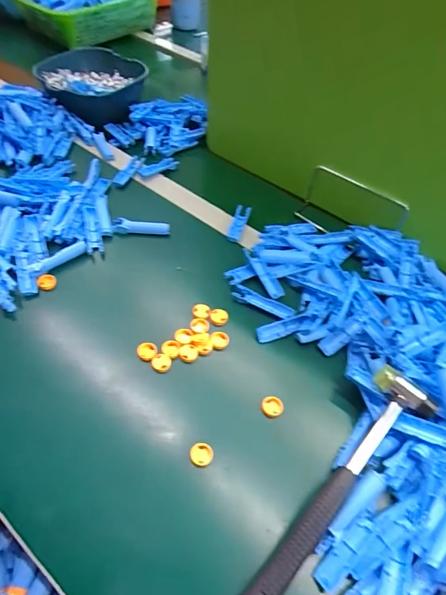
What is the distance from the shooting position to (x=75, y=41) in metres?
0.920

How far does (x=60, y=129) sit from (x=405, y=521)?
74.5cm

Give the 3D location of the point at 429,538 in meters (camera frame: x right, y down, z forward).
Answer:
(0.168, 0.197, 0.305)

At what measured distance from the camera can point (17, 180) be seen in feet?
1.810

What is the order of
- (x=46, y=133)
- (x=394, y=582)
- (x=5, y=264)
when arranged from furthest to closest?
1. (x=46, y=133)
2. (x=5, y=264)
3. (x=394, y=582)

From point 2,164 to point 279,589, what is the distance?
0.671 meters

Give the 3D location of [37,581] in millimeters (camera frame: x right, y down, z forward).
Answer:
(-172, 264, 348)

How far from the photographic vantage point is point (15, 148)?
617mm

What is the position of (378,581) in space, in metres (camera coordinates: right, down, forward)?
(0.125, 0.229, 0.301)

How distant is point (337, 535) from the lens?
0.314 m

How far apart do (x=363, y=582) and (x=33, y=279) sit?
463 mm

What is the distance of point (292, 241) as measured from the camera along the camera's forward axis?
1.713ft

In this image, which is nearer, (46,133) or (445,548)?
(445,548)

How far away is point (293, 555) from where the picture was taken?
29.6 cm

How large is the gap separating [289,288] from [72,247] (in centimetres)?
29.0

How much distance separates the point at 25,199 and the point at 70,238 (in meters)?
0.091

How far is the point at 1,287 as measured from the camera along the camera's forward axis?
1.451 ft

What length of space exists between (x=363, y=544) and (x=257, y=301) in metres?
0.265

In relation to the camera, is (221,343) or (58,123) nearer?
(221,343)

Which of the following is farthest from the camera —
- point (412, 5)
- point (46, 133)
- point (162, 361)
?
point (46, 133)

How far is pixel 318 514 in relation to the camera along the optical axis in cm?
30.8

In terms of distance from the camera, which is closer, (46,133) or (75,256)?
(75,256)

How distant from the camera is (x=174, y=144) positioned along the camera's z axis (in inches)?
27.03
